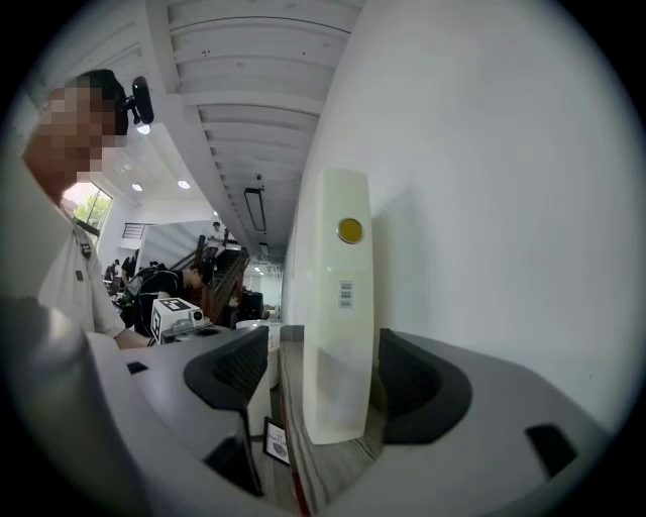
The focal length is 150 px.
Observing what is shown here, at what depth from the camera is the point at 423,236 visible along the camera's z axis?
0.16 meters

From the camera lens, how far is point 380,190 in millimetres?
250

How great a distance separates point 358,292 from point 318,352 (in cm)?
6.2

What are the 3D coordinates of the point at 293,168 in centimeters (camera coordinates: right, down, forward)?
(-39.7, -115.5, 185.4)

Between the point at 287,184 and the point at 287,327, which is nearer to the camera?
the point at 287,327

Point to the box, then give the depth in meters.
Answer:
(338, 324), 0.120 meters

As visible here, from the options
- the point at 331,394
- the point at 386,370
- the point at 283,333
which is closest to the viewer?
the point at 386,370

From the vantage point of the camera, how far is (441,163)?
13.0cm

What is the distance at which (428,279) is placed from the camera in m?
0.15

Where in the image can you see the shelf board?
[334, 463]

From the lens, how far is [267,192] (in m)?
2.35

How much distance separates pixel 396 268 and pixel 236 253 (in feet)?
17.23

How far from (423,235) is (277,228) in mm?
3896

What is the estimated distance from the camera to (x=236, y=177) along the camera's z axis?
1930mm

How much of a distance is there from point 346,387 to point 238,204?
126.68 inches

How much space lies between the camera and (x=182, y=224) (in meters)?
3.50

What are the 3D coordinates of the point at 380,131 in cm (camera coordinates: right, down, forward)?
(11.3, -24.5, 24.5)

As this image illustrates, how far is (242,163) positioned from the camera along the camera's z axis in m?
1.69

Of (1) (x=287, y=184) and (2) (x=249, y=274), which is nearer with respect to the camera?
(1) (x=287, y=184)
